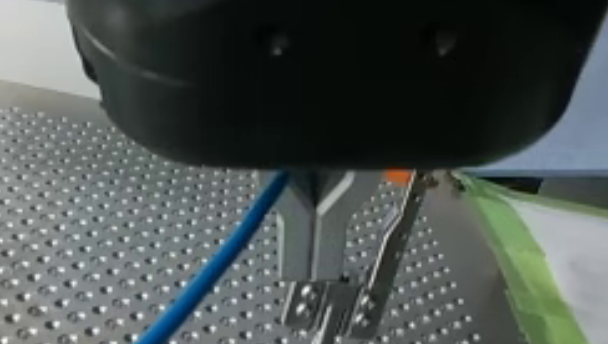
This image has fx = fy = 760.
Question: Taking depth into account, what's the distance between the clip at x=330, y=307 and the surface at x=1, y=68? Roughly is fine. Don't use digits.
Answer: Forty inches.

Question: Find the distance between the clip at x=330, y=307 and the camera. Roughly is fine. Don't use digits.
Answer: Nine inches.

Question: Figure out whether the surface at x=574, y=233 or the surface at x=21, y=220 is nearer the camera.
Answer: The surface at x=21, y=220.

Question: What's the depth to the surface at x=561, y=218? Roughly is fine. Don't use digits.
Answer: Twenty-seven inches.

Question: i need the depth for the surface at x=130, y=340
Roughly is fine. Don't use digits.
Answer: Fifteen inches.

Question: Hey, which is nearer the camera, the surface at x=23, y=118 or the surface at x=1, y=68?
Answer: The surface at x=23, y=118.

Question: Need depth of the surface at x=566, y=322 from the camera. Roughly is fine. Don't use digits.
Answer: Twenty inches.

